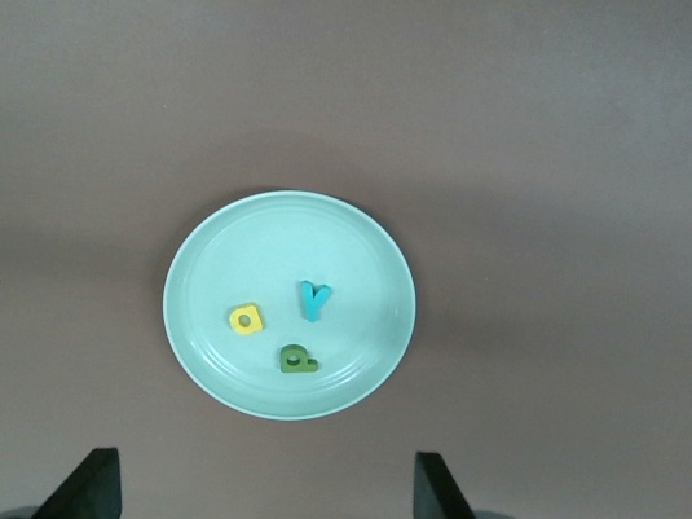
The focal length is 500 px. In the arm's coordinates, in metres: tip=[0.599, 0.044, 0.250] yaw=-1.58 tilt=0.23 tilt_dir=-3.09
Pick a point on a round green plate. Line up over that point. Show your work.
Round green plate: at (290, 227)
Where the gripper would land: (282, 250)
Gap right in the image ≈ 0.007 m
Gap up in the image ≈ 0.019 m
Image right, in the arm's axes = (cos(yaw), sin(yaw)) = (cos(-1.58), sin(-1.58)) = (-0.009, -1.000)
Image up, in the arm's axes = (-sin(yaw), cos(yaw)) = (1.000, -0.009)
Move = gap right * image right + gap up * image up = 0.007 * (-0.009, -1.000) + 0.019 * (1.000, -0.009) = (0.019, -0.007) m
New position = tip + move = (0.599, 0.044) + (0.019, -0.007) = (0.618, 0.037) m
Length of the move = sqrt(0.019^2 + (-0.007)^2) = 0.02025 m
Lined up before moving (within 0.02 m)? 0.02025 >= 0.02, so no
